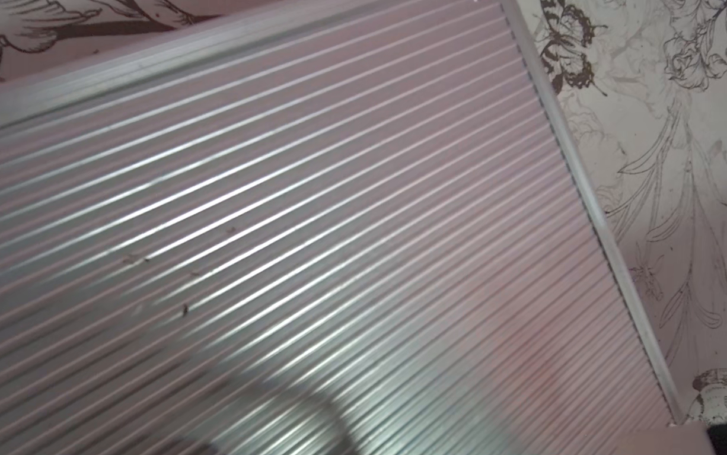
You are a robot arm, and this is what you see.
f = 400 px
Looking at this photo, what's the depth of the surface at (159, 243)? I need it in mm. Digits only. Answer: 89
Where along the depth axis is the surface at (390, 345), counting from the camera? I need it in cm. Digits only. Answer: 11.1
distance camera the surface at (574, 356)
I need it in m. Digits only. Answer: 0.143
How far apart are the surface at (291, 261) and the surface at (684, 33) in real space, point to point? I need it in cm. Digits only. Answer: 36.8
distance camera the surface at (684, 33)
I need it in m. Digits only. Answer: 0.329
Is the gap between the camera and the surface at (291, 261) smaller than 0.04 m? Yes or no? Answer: No
